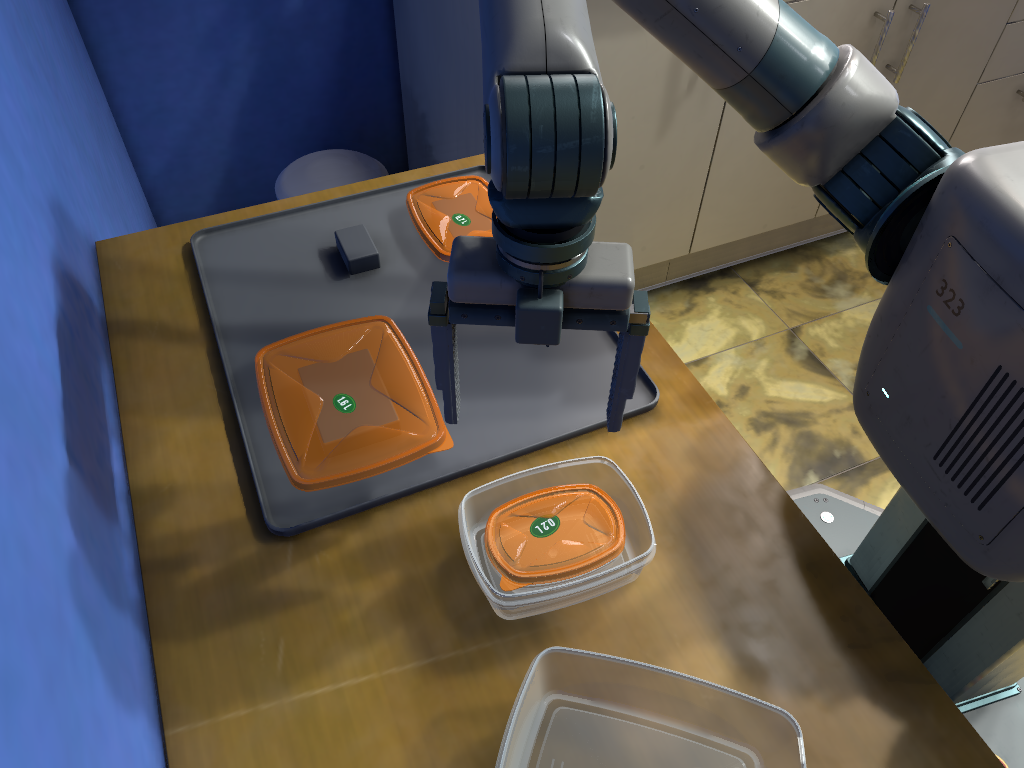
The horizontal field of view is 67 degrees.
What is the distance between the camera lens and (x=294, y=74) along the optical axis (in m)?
1.796

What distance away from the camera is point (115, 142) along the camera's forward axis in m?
1.576

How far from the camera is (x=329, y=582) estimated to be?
0.657 m

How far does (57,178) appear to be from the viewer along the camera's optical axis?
0.857 meters

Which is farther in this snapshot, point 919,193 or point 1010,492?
point 919,193

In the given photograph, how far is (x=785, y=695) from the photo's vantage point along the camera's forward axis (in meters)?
0.601

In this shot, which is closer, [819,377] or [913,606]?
[913,606]

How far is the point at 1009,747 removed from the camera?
1045 mm

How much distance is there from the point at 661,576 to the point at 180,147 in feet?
5.311

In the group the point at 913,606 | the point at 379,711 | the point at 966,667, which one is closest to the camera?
the point at 379,711

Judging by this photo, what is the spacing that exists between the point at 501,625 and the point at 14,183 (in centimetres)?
55.7

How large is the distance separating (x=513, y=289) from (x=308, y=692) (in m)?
0.346

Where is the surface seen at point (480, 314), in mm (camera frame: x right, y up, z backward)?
(-23, 50, -556)

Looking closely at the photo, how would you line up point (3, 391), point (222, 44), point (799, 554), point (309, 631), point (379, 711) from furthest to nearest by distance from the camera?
1. point (222, 44)
2. point (799, 554)
3. point (309, 631)
4. point (379, 711)
5. point (3, 391)

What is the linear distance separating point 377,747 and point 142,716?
16.6cm

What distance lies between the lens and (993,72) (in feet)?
6.184

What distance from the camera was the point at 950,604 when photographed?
100.4 cm

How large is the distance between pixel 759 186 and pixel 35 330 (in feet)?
5.294

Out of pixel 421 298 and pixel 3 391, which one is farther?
pixel 421 298

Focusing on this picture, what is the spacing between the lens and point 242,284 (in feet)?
2.946

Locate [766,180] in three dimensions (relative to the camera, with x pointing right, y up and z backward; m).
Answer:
(0.597, 0.477, -1.821)

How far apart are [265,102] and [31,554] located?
5.244 ft

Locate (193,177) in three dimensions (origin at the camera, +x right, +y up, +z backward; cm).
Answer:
(-76.7, 49.7, -187.0)
